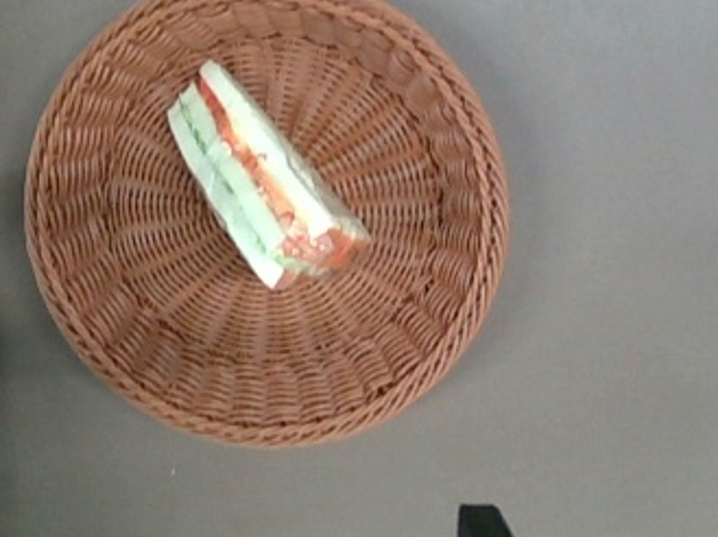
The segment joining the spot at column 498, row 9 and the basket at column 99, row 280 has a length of 311 mm.
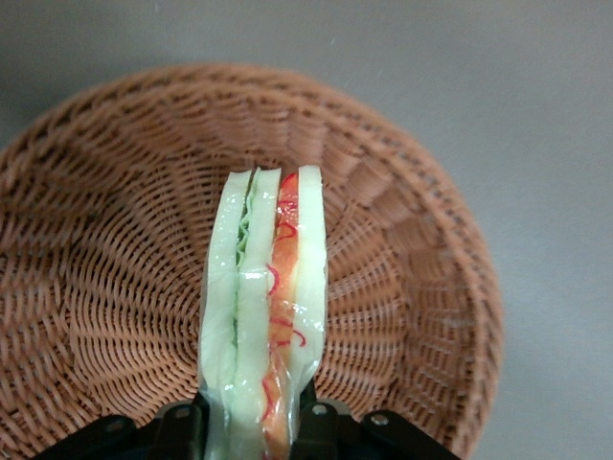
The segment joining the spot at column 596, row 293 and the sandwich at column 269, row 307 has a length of 239 mm.
